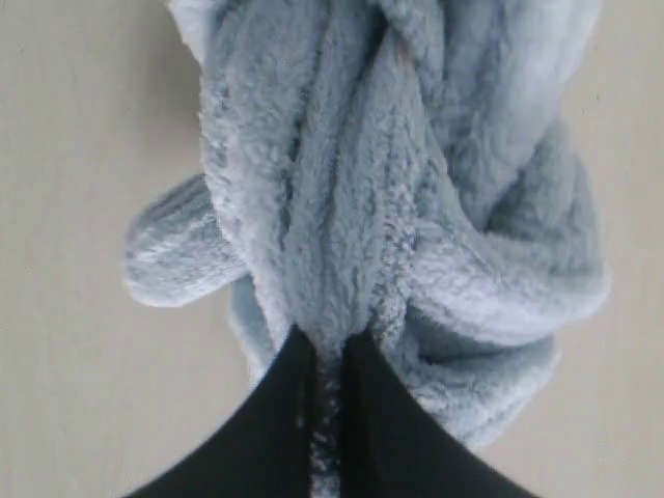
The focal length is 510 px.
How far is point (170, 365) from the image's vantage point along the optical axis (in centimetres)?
21.5

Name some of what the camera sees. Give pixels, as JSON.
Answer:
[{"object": "towel", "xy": [394, 187]}]

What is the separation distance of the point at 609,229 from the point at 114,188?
0.731ft

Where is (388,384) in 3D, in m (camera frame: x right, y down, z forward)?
(0.010, 0.027, 0.090)

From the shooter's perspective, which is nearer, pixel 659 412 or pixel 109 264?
pixel 109 264

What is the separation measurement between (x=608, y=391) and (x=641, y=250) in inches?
2.79

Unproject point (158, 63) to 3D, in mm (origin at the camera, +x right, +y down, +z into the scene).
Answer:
(-68, -65, 203)

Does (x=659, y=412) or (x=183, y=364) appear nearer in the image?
(x=183, y=364)

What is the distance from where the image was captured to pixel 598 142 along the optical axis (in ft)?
0.786

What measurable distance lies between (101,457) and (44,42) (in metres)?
0.166

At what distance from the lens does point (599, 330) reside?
249mm

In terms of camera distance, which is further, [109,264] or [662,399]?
[662,399]

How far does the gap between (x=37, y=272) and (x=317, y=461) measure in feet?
0.500

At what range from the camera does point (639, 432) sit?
10.15 inches

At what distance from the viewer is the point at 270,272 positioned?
11.8cm

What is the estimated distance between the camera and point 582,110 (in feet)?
0.777

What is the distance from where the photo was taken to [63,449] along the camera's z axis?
210 mm

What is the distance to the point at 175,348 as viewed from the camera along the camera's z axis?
0.214 m
